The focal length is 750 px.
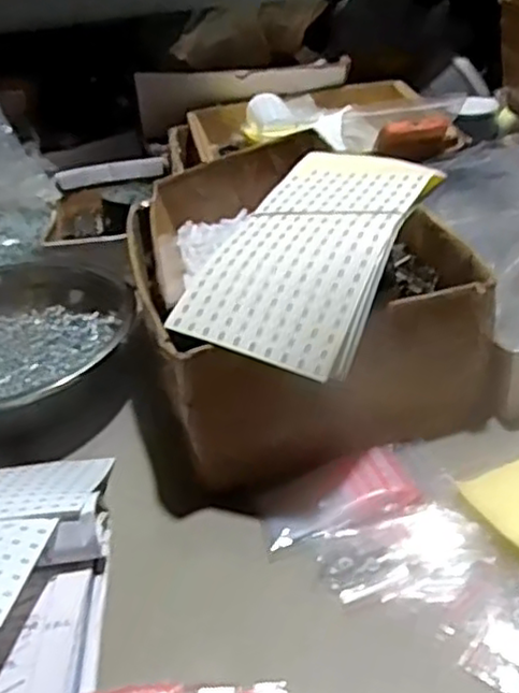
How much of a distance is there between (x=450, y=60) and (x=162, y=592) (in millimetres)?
852

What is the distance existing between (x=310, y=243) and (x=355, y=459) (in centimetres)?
16.7

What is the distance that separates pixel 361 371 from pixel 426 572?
152 mm

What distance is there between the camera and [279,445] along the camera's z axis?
55.4 cm

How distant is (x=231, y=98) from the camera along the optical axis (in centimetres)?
97.2

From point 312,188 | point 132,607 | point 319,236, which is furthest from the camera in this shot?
point 312,188

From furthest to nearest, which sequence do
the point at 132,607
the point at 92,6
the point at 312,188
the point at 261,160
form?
the point at 92,6, the point at 261,160, the point at 312,188, the point at 132,607

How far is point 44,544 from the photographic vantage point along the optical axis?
49.3cm

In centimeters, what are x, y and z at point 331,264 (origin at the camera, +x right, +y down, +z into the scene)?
(5.1, -5.7, 52.5)

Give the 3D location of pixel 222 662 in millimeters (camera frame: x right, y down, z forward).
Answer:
(-22, 191, 450)

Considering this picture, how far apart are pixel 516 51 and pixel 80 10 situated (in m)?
0.507

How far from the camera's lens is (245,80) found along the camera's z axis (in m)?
0.972

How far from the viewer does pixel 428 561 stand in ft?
1.625

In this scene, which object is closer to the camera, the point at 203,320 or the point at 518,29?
the point at 203,320

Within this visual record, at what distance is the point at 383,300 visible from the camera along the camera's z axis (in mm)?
542

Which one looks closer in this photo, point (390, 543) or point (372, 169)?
point (390, 543)

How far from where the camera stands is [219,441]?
1.803 feet

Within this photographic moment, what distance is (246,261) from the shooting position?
1.793 feet

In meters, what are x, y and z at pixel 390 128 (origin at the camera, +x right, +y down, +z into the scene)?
(0.141, -0.234, 0.802)

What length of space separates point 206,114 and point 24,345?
1.309ft

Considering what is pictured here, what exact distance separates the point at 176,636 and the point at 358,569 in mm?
126

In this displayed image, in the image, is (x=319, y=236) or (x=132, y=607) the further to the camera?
(x=319, y=236)

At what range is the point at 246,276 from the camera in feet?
1.769
